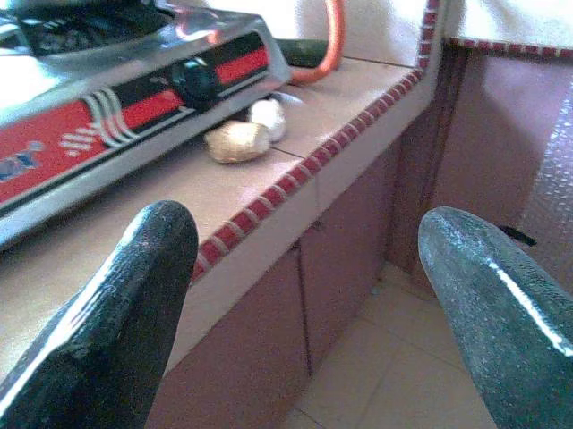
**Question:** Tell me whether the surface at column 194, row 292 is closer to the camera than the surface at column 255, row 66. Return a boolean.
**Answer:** true

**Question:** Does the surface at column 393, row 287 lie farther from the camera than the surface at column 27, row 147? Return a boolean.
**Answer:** true

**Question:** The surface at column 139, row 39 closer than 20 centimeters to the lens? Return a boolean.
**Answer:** false

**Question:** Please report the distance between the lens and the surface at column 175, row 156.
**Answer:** ~37.5 centimeters

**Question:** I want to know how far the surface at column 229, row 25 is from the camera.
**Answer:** ~41.1 centimeters

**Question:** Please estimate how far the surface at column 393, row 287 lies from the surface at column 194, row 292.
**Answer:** ~81.1 centimeters

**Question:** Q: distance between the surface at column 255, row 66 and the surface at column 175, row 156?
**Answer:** ~14.7 centimeters

